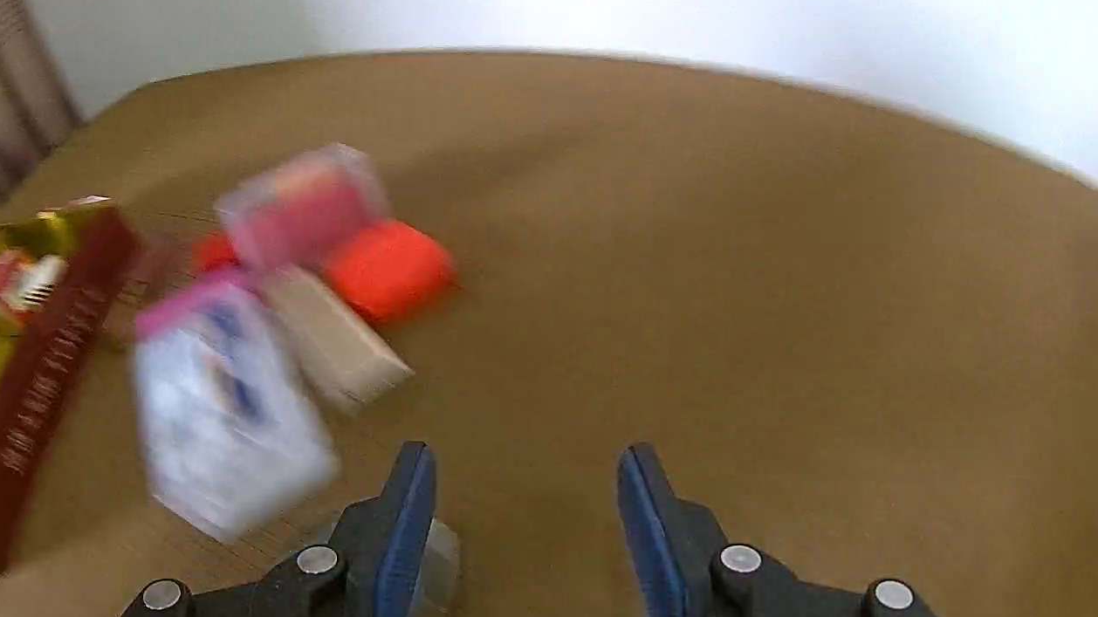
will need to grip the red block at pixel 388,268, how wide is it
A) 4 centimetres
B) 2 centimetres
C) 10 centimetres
A)
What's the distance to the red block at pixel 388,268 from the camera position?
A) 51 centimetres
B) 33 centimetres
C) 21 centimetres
C)
